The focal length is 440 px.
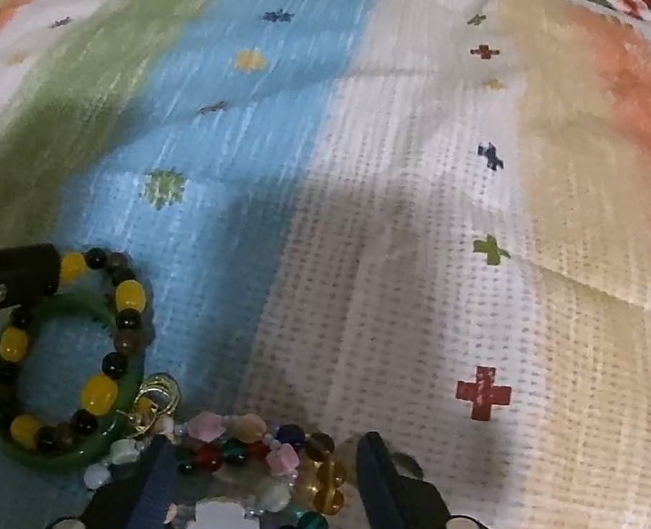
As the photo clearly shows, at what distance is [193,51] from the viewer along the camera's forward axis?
25.1cm

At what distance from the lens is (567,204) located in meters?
0.195

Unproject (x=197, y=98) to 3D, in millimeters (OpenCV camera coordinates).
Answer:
(-67, -95, 225)

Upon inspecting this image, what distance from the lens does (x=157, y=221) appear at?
0.180 metres

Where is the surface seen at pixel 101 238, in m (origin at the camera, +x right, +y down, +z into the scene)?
(-0.097, -0.014, 0.175)

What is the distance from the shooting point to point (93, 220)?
18.0 cm

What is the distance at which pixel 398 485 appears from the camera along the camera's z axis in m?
0.088

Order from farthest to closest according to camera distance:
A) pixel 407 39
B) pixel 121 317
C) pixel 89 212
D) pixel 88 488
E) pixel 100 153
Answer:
pixel 407 39, pixel 100 153, pixel 89 212, pixel 121 317, pixel 88 488

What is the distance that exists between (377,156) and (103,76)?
7.17 inches

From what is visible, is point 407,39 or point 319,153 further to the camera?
point 407,39

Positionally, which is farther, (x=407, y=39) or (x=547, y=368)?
(x=407, y=39)

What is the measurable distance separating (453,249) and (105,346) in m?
0.143

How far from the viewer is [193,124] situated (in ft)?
0.687

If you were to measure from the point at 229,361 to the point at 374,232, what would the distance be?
0.077 metres

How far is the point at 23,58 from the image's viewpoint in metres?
0.260

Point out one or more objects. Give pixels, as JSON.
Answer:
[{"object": "multicolor bead bracelets", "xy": [253, 488]}, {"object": "green bangle", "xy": [60, 389]}]

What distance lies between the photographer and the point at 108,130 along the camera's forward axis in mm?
212
